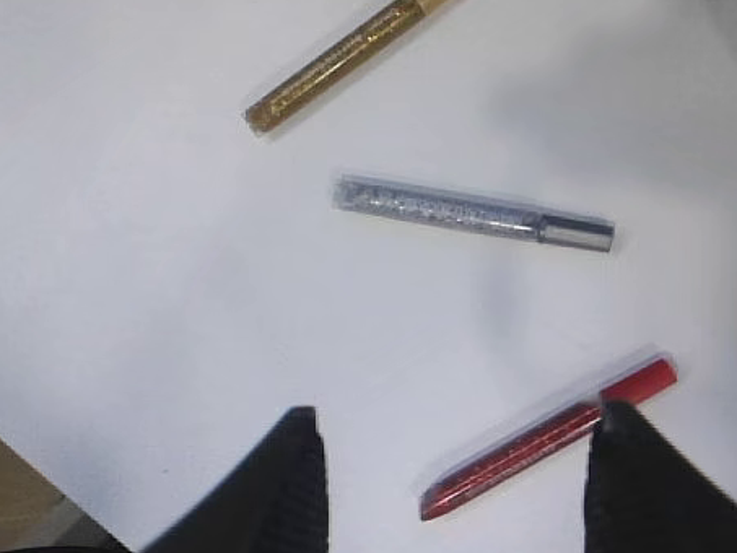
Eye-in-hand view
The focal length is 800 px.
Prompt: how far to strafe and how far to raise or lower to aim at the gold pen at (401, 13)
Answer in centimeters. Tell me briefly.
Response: Move the gripper 1.8 cm left and 2.3 cm up.

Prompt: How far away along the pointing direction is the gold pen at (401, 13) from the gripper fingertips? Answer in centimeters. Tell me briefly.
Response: Estimated 28.4 cm.

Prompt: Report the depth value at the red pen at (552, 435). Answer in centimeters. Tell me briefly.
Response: I'd estimate 35.1 cm.

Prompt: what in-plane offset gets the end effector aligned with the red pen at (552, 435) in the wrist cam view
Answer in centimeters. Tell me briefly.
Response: Move the gripper 4.7 cm right and 14.3 cm down.

